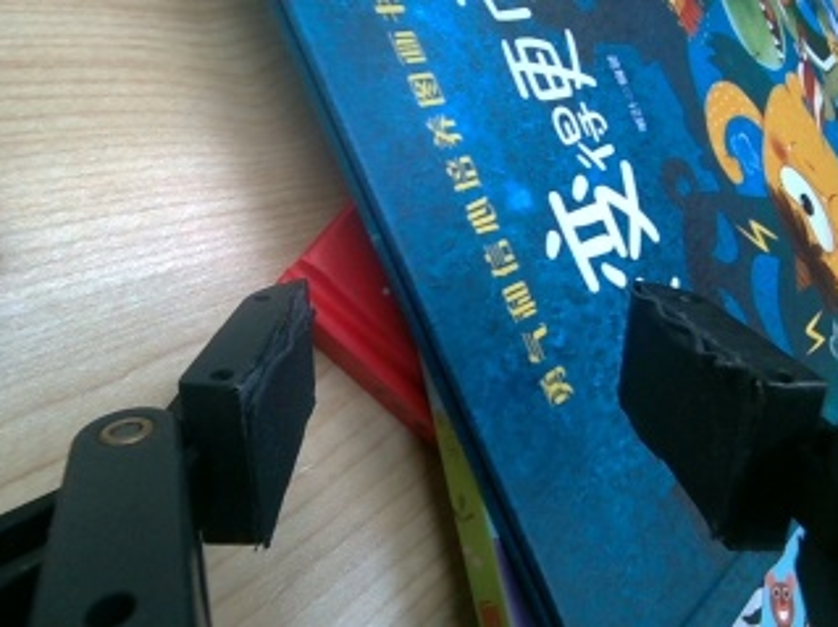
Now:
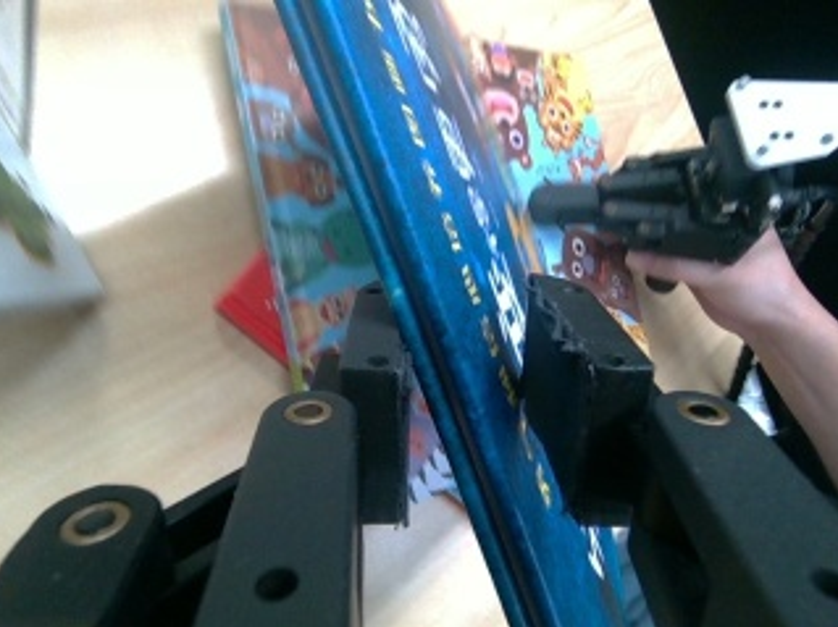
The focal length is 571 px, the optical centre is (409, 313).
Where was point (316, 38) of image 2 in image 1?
moved
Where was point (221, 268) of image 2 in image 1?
[284, 216]
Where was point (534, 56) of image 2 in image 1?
out of view
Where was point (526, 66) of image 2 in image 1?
out of view
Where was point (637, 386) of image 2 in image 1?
on the gripper
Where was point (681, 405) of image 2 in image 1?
on the gripper
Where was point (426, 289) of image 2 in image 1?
moved
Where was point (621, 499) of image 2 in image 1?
on the gripper
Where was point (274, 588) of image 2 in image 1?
on the gripper
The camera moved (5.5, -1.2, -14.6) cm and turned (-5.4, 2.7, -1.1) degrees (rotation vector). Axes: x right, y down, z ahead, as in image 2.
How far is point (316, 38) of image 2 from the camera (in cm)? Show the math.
In image 1: it moved, so can't triangulate
Estimated depth ≈ 8.5 cm
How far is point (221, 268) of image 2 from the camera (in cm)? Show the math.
In image 1: (284, 216)
Lens distortion: small
With the camera's turn undone = (284, 216) rotated by (5.4, -2.7, 1.1) degrees = (255, 155)
Parallax in y = 155 − 268 = -113 px
Pixels from centre = 155 − 313 = -158 px
Depth = (focal length × move down − pixels from centre × move ahead) ÷ parallax = (571 × (-1.2) − (-158) × (-14.6)) ÷ (-113) = (-685.2 − 2306.8) ÷ (-113) = -2992 ÷ (-113) = 26.5 cm
